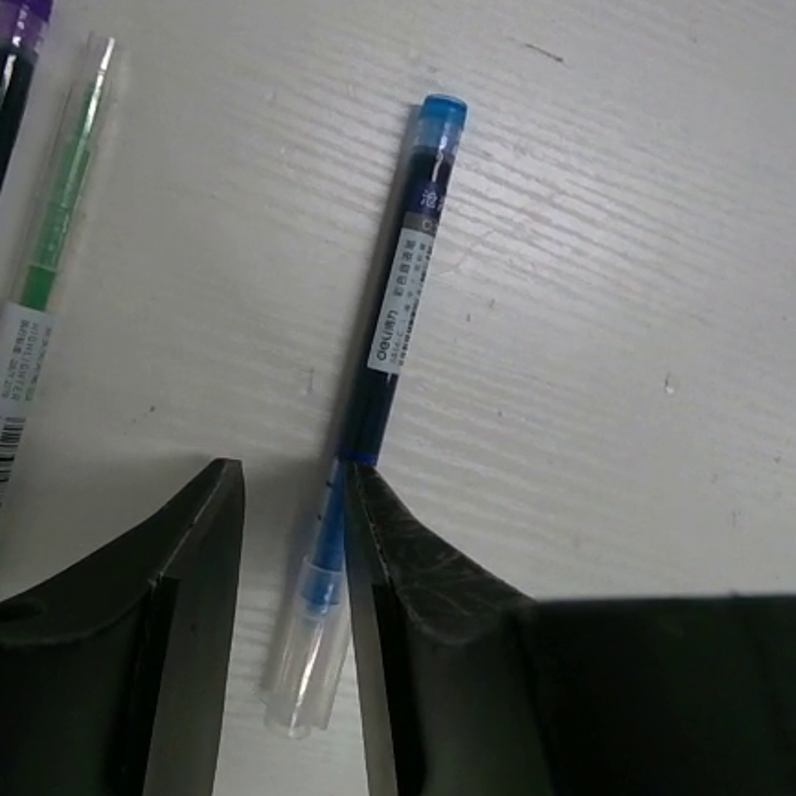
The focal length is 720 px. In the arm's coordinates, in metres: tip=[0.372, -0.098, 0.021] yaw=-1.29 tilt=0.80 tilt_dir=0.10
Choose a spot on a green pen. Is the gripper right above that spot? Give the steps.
Green pen: pixel (4, 401)
Going straight down, the gripper lands at: (283, 467)
Error right in the picture: about -0.057 m
Error up in the picture: about 0.016 m
Picture right, in the arm's axes = (cos(yaw), sin(yaw)) = (cos(-1.29), sin(-1.29)) = (0.277, -0.961)
Picture up, in the arm's axes = (-sin(yaw), cos(yaw)) = (0.961, 0.277)
Move = error right * picture right + error up * picture up = -0.057 * (0.277, -0.961) + 0.016 * (0.961, 0.277) = (0.000, 0.059) m
Goal = tip + move = (0.372, -0.098) + (0.000, 0.059) = (0.372, -0.039) m
Length of the move = sqrt(0.000^2 + 0.059^2) = 0.059 m
Lined up (within 0.02 m)? 0.059 >= 0.02, so no
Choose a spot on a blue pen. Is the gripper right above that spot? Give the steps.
Blue pen: pixel (302, 686)
Going straight down, the gripper lands at: (283, 467)
Error right in the picture: about 0.003 m
Error up in the picture: about -0.053 m
Picture right, in the arm's axes = (cos(yaw), sin(yaw)) = (cos(-1.29), sin(-1.29)) = (0.277, -0.961)
Picture up, in the arm's axes = (-sin(yaw), cos(yaw)) = (0.961, 0.277)
Move = error right * picture right + error up * picture up = 0.003 * (0.277, -0.961) + (-0.053) * (0.961, 0.277) = (-0.050, -0.018) m
Goal = tip + move = (0.372, -0.098) + (-0.050, -0.018) = (0.322, -0.116) m
Length of the move = sqrt((-0.050)^2 + (-0.018)^2) = 0.053 m
Lined up (within 0.02 m)? 0.053 >= 0.02, so no
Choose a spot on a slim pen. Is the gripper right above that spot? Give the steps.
Slim pen: pixel (0, 92)
Going straight down, the gripper lands at: (283, 467)
Error right in the picture: about -0.054 m
Error up in the picture: about 0.074 m
Picture right, in the arm's axes = (cos(yaw), sin(yaw)) = (cos(-1.29), sin(-1.29)) = (0.277, -0.961)
Picture up, in the arm's axes = (-sin(yaw), cos(yaw)) = (0.961, 0.277)
Move = error right * picture right + error up * picture up = -0.054 * (0.277, -0.961) + 0.074 * (0.961, 0.277) = (0.056, 0.072) m
Goal = tip + move = (0.372, -0.098) + (0.056, 0.072) = (0.428, -0.026) m
Length of the move = sqrt(0.056^2 + 0.072^2) = 0.091 m
Lined up (within 0.02 m)? 0.091 >= 0.02, so no
